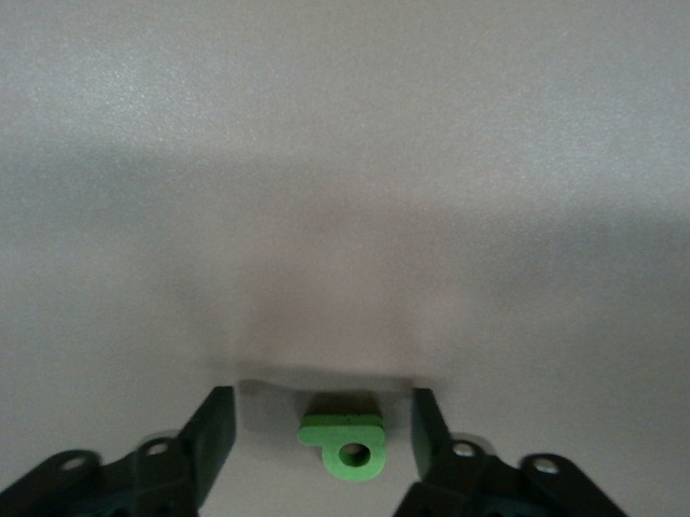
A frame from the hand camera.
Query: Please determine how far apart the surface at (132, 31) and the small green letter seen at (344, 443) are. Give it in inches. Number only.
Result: 6.3
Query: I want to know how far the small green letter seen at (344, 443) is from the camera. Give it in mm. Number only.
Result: 153
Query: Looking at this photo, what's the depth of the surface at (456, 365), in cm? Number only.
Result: 15.5
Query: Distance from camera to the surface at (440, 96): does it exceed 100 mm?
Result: Yes
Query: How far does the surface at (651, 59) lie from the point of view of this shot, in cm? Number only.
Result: 13.2
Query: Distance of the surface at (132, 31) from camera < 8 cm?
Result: No
